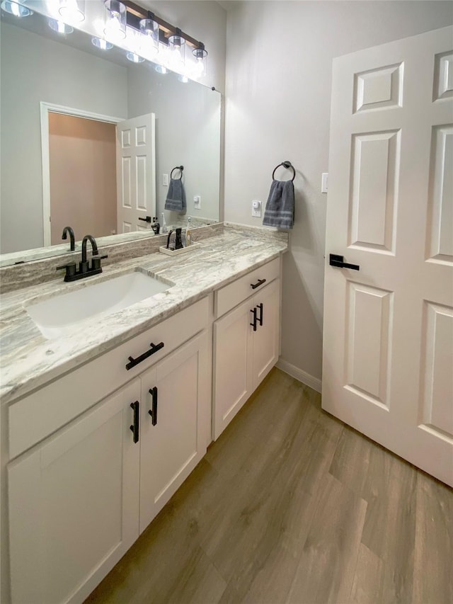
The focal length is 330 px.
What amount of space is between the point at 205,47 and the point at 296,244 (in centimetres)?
139

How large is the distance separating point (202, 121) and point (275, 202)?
2.57 ft

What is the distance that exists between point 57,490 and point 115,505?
262 mm

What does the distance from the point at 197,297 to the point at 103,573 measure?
96 cm

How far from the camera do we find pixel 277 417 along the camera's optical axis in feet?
6.46

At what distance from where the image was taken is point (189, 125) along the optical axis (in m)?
2.14

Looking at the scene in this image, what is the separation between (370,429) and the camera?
1.77m

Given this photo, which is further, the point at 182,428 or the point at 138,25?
the point at 138,25

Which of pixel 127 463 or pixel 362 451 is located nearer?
pixel 127 463

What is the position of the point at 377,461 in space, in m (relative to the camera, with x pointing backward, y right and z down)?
(-1.66, 0.76, 0.81)

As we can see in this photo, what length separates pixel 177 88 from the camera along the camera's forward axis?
1978 millimetres

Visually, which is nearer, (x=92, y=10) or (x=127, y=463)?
(x=127, y=463)

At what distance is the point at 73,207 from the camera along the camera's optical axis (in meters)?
1.50

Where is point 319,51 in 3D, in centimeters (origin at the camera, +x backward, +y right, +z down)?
(-183, 52, -140)

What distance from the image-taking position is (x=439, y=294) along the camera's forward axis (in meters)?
1.42

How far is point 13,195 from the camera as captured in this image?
1.30 metres

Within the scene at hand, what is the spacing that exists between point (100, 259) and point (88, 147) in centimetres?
53

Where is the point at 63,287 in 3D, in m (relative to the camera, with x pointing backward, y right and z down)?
(-1.30, -0.65, -0.06)

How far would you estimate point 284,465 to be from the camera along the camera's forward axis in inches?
64.2

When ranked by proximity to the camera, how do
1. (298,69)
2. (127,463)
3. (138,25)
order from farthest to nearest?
(298,69) → (138,25) → (127,463)

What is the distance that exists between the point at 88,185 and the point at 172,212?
2.02ft

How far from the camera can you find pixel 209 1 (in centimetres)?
206

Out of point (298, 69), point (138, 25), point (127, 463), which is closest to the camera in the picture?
point (127, 463)
